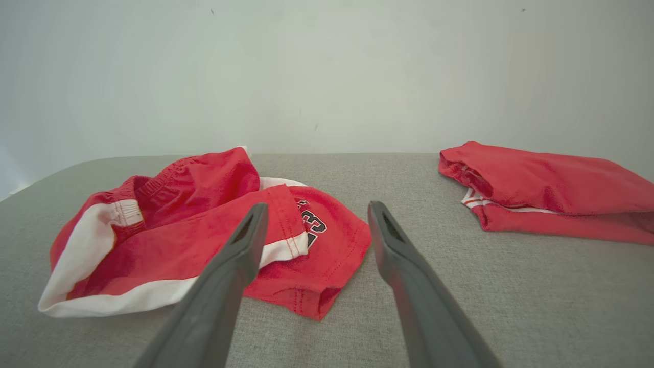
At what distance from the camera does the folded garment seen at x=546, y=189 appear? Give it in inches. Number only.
9.2

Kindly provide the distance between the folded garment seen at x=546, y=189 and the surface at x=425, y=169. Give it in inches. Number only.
5.5

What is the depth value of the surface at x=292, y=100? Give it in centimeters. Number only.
54.7

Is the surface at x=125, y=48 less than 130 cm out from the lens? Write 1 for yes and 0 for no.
1

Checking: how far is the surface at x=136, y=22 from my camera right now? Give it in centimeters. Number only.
51.7

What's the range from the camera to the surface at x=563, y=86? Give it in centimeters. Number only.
44.2

